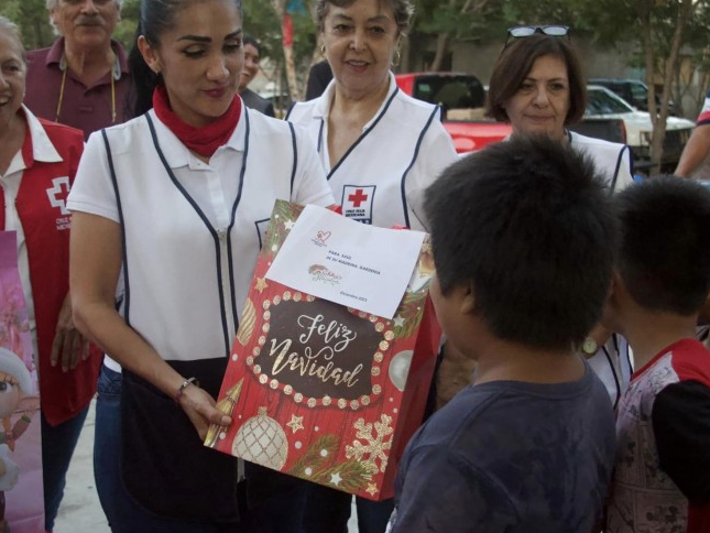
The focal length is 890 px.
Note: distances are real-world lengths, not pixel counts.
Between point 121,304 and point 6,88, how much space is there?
0.89 m

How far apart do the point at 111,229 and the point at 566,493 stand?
1035mm

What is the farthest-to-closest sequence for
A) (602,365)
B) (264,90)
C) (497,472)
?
(264,90) > (602,365) > (497,472)

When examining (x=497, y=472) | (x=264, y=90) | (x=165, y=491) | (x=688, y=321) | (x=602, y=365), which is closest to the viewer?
(x=497, y=472)

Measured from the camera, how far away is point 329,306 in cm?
163

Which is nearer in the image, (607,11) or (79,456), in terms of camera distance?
(79,456)

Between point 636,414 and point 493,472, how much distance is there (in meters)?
0.37

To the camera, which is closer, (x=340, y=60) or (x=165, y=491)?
(x=165, y=491)

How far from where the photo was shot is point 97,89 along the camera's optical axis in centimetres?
339

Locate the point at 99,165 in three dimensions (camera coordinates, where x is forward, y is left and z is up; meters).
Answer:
(1.77, 0.51, 0.20)

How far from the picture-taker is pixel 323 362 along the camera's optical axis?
5.26 ft

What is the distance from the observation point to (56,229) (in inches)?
93.6

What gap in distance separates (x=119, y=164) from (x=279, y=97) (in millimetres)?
20957

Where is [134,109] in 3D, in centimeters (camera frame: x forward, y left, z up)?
(206, 51, 36)

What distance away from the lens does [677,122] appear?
15532 millimetres

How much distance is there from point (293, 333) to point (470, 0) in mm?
17358

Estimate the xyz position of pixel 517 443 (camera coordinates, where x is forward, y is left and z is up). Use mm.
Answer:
(1189, -220, -238)

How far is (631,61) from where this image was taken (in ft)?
54.0

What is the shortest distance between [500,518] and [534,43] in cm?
189

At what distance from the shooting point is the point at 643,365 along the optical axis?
1504 mm

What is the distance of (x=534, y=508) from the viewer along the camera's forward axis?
1.19 metres

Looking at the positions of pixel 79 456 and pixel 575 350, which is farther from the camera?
pixel 79 456

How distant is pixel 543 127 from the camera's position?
268 centimetres
